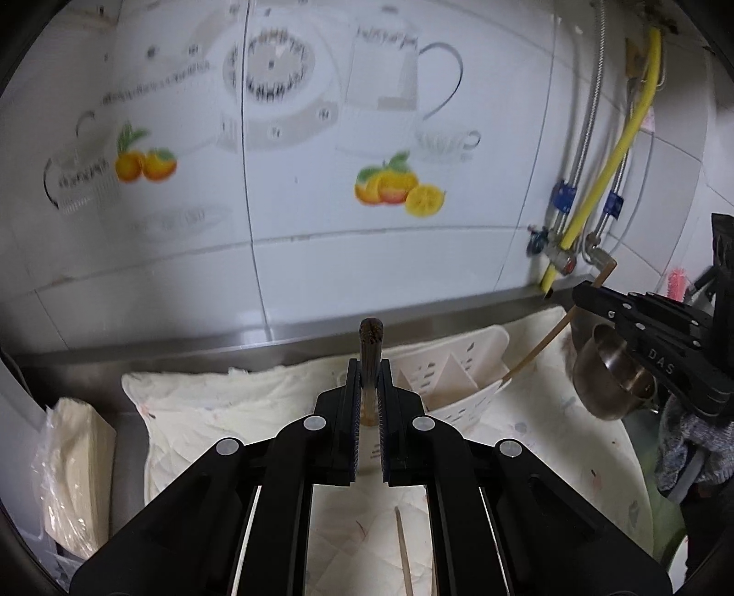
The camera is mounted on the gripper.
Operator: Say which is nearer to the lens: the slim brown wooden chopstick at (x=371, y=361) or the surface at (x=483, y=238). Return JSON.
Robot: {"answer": "slim brown wooden chopstick at (x=371, y=361)"}
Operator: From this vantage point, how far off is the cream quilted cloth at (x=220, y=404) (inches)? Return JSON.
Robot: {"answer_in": 11.6}
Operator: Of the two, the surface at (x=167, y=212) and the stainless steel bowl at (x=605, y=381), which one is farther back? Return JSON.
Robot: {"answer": "stainless steel bowl at (x=605, y=381)"}
